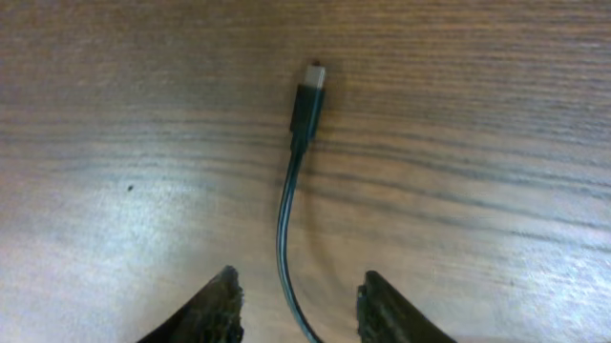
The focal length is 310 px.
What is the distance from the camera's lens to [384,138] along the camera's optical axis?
0.119m

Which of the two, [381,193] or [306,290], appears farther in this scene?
[306,290]

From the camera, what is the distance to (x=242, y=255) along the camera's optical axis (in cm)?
15.8

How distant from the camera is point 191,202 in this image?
15.4 centimetres

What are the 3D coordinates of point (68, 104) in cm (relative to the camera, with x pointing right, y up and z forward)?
(-11.7, 3.3, 15.3)

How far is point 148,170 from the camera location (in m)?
0.154

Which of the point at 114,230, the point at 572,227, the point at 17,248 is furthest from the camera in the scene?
the point at 17,248

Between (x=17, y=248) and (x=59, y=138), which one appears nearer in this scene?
(x=59, y=138)

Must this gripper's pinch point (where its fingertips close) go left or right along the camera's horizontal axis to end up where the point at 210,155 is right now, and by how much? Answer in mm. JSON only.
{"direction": "left", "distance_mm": 42}

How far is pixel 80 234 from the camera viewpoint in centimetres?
18.5

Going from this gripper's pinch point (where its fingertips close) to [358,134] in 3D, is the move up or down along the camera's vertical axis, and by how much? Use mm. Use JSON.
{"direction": "up", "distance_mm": 49}

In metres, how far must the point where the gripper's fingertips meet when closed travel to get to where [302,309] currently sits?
0.075

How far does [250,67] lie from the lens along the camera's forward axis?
0.124 meters

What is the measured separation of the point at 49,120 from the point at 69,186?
3.7 centimetres

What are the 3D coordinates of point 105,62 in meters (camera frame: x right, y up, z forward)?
(-0.090, 0.049, 0.140)

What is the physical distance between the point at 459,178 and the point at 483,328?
0.074 m

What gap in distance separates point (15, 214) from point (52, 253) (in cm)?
3.3

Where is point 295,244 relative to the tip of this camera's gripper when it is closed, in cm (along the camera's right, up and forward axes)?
(-0.3, 0.0, 5.2)

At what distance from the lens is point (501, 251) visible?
12.3 centimetres

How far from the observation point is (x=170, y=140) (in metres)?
0.145

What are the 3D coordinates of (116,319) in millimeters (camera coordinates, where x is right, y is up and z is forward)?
(-125, -101, 207)

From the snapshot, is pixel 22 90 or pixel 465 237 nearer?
pixel 465 237

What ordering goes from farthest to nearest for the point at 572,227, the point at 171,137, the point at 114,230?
the point at 114,230
the point at 171,137
the point at 572,227

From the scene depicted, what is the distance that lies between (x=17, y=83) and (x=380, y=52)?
18.0 cm

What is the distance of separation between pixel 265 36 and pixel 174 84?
0.047m

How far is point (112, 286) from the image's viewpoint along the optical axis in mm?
195

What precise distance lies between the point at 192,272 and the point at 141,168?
64 millimetres
